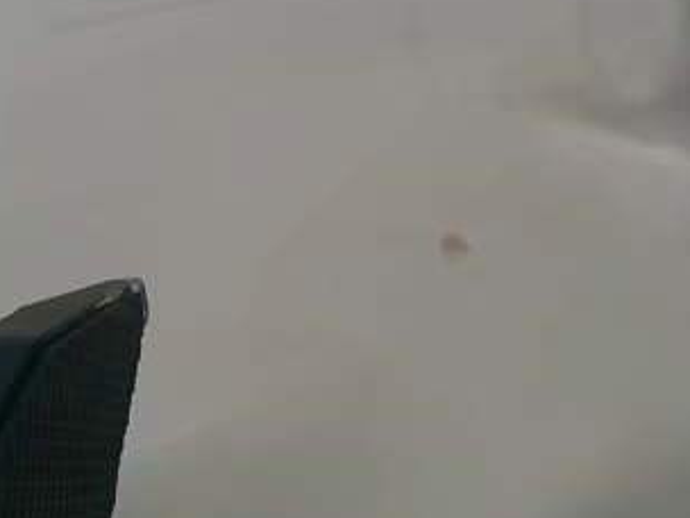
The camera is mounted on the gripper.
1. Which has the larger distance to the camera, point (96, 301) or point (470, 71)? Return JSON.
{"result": "point (470, 71)"}
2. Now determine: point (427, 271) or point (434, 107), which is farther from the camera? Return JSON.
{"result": "point (434, 107)"}
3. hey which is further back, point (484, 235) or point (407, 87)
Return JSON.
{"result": "point (407, 87)"}
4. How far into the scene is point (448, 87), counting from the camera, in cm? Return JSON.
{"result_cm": 21.6}
